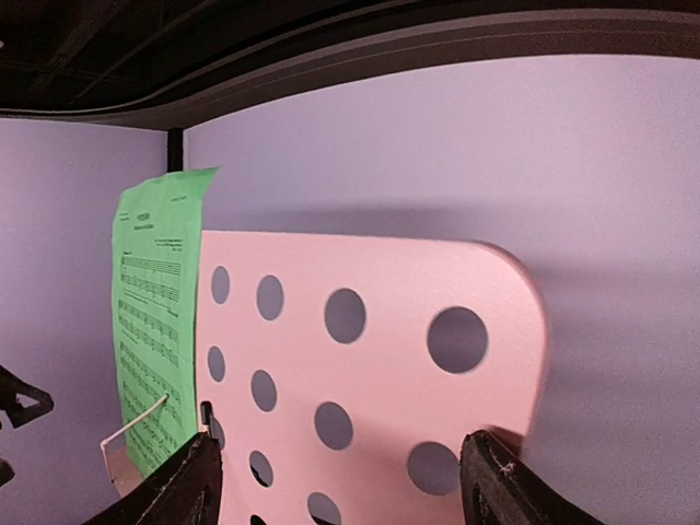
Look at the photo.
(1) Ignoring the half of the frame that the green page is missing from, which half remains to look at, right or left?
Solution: left
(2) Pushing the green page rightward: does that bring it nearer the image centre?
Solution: yes
